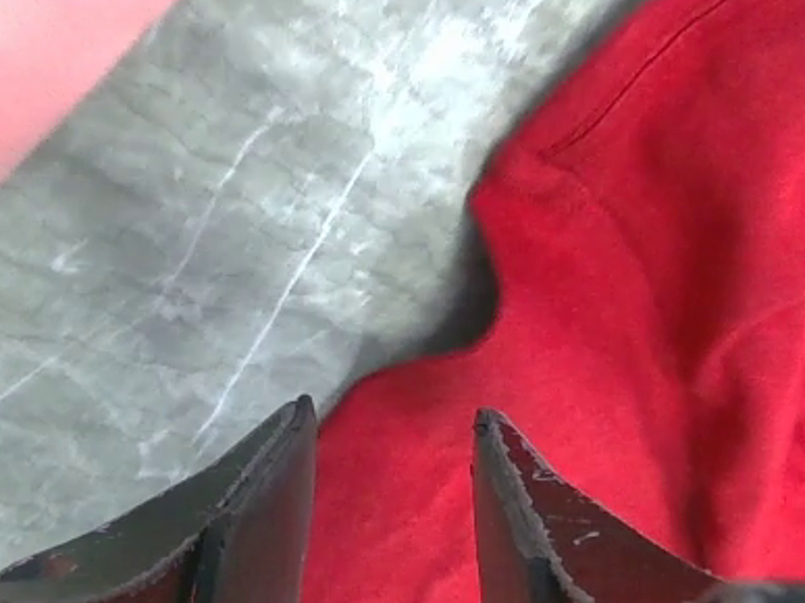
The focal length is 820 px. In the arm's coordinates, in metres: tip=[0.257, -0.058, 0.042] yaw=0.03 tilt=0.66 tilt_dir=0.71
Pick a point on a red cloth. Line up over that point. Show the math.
Red cloth: at (791, 233)
Going straight down, the gripper lands at: (317, 343)
Error right in the picture ≈ 0.101 m
Error up in the picture ≈ 0.019 m
Picture right, in the arm's axes = (cos(yaw), sin(yaw)) = (cos(0.03), sin(0.03)) = (1.000, 0.030)
Picture up, in the arm's axes = (-sin(yaw), cos(yaw)) = (-0.030, 1.000)
Move = error right × picture right + error up × picture up = 0.101 × (1.000, 0.030) + 0.019 × (-0.030, 1.000) = (0.100, 0.022) m
Target = tip + move = (0.257, -0.058) + (0.100, 0.022) = (0.357, -0.036) m
Distance to move = √(0.100² + 0.022²) = 0.102 m
Already lined up (within 0.02 m)? 0.102 ≥ 0.02, so no
